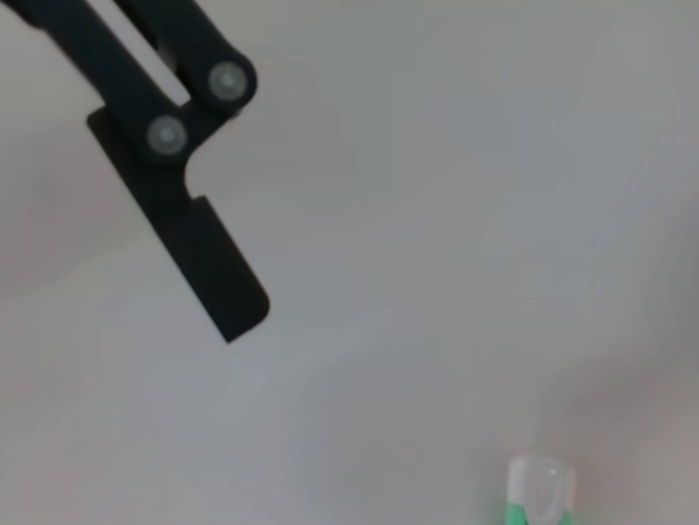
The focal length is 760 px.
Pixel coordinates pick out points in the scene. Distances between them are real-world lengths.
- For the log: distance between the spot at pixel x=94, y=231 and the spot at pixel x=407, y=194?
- 8.5 centimetres
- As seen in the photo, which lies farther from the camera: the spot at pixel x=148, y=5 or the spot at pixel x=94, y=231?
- the spot at pixel x=94, y=231
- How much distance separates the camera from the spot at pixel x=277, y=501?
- 19.4 centimetres
